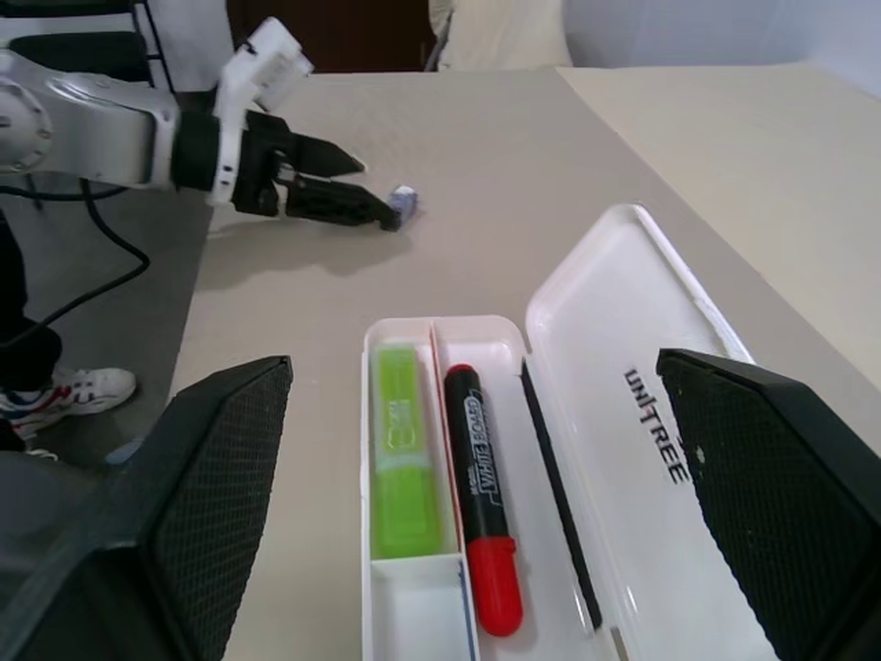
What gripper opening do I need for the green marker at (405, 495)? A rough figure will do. 1 inch
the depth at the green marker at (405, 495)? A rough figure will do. 9 inches
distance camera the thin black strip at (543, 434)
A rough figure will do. 11 inches
